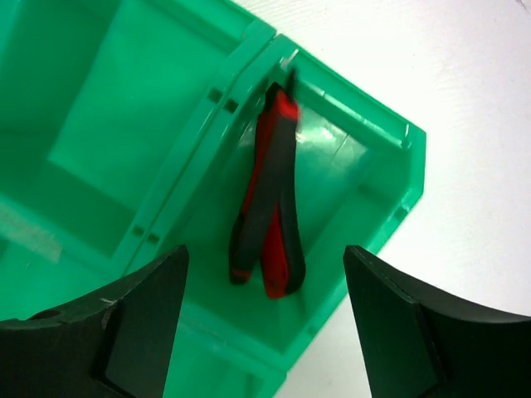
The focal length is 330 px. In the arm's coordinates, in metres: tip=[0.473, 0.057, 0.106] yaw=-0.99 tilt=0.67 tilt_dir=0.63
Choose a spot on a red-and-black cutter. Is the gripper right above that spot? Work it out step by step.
Red-and-black cutter: at (266, 236)
Going straight down, the gripper lands at: (269, 218)
Gap right in the picture ≈ -0.003 m
Gap up in the picture ≈ -0.015 m
Picture right, in the arm's axes = (cos(yaw), sin(yaw)) = (cos(-0.99), sin(-0.99)) = (0.549, -0.836)
Picture up, in the arm's axes = (-sin(yaw), cos(yaw)) = (0.836, 0.549)
Move = gap right * picture right + gap up * picture up = -0.003 * (0.549, -0.836) + (-0.015) * (0.836, 0.549) = (-0.014, -0.006) m
Goal = tip + move = (0.473, 0.057) + (-0.014, -0.006) = (0.459, 0.051) m
Length of the move = sqrt((-0.014)^2 + (-0.006)^2) = 0.015 m
Lined up (within 0.02 m)? 0.015 < 0.02, so yes
